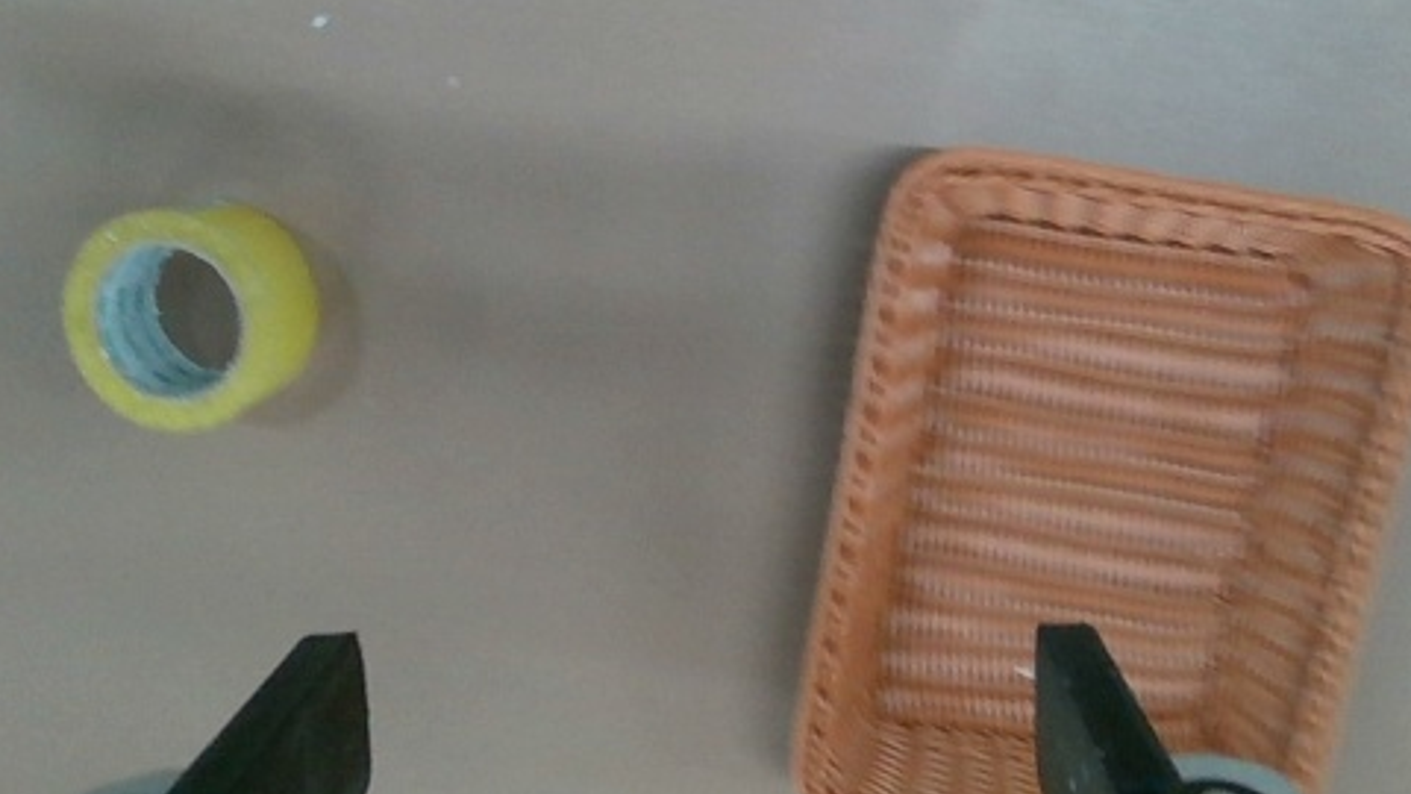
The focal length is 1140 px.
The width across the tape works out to 117mm.
